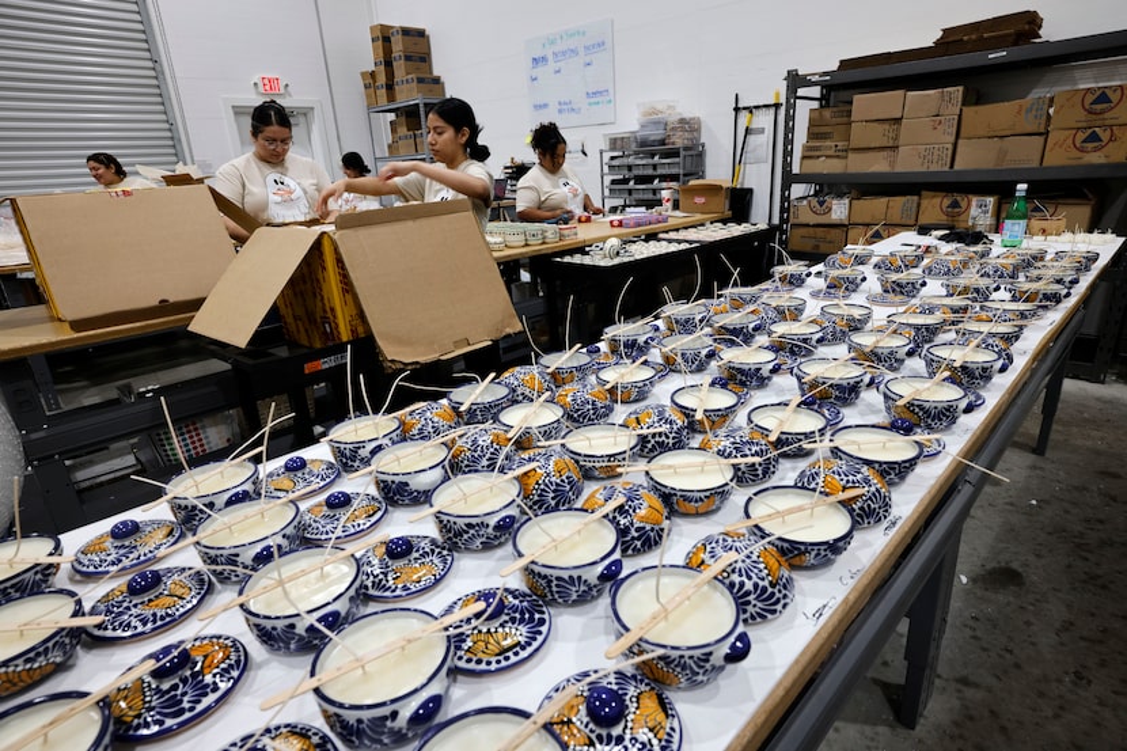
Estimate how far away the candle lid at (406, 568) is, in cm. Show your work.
Edge pixels: (359, 558), (454, 558)
Physical span ≈ 11.8 cm
Span in pixels = 454 − 359 = 95 px
Focal length ≈ 590 px
Distance from the camera = focal length × physical span ÷ span in pixels = 590 × 11.8 ÷ 95 = 73.3 cm
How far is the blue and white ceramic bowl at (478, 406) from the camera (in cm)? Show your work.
Edge pixels: (449, 403), (512, 397)
Physical span ≈ 12.5 cm
Span in pixels = √((512 − 449)² + (403 − 397)²) = 63 px
Distance from the camera = focal length × physical span ÷ span in pixels = 590 × 12.5 ÷ 63 = 117.1 cm
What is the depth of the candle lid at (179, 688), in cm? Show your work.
Edge pixels: (113, 718), (247, 651)
Physical span ≈ 14.5 cm
Span in pixels = √((247 − 113)² + (718 − 651)²) = 150 px
Distance from the camera = focal length × physical span ÷ span in pixels = 590 × 14.5 ÷ 150 = 57.0 cm
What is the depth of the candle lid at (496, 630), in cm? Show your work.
Edge pixels: (441, 613), (551, 613)
Physical span ≈ 11.4 cm
Span in pixels = 551 − 441 = 110 px
Distance from the camera = focal length × physical span ÷ span in pixels = 590 × 11.4 ÷ 110 = 61.1 cm
